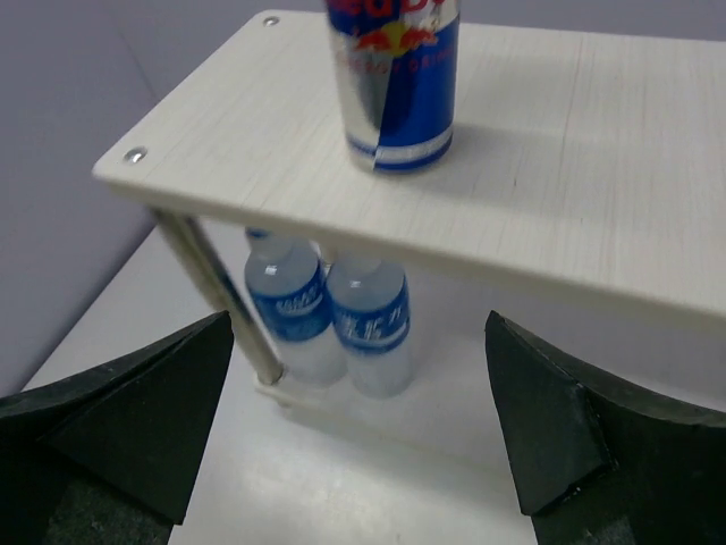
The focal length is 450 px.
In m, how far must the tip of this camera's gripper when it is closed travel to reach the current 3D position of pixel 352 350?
0.223

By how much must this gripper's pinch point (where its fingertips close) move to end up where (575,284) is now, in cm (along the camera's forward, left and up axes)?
(2.3, -8.4, 1.3)

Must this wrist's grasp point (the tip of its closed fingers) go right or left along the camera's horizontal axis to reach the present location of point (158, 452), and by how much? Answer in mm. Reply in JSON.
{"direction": "left", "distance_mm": 43}

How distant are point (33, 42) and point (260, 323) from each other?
1.356 ft

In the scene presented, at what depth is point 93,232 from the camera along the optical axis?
629 millimetres

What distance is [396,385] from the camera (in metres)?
0.426

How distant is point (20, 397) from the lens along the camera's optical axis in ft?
0.262

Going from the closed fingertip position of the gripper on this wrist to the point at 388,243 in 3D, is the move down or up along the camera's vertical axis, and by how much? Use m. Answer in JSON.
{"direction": "up", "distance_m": 0.030}

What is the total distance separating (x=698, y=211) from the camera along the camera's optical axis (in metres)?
0.185

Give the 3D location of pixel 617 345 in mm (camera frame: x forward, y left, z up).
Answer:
(449, -249, -77)

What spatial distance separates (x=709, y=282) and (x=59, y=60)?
68.1cm

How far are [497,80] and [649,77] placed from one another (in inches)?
3.24

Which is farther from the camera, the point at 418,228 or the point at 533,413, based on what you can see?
the point at 418,228

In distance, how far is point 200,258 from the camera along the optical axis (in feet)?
1.008

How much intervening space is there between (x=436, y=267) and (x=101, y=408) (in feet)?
0.461

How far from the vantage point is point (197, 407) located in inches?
4.81

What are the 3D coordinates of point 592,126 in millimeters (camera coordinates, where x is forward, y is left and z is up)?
(225, -112, 73)

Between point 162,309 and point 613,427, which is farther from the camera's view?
point 162,309

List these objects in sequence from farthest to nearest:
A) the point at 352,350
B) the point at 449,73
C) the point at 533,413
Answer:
1. the point at 352,350
2. the point at 449,73
3. the point at 533,413

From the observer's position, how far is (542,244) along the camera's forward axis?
183mm

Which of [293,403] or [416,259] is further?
[293,403]

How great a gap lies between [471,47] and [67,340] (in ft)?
2.035

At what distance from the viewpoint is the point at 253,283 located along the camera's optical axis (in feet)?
1.106

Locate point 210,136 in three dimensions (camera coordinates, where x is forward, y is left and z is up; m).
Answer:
(0.251, 0.091, 0.075)

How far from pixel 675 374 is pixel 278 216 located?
41.8 centimetres

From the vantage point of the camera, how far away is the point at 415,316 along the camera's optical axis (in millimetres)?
492

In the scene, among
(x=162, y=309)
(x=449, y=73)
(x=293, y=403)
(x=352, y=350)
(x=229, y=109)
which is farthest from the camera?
(x=162, y=309)
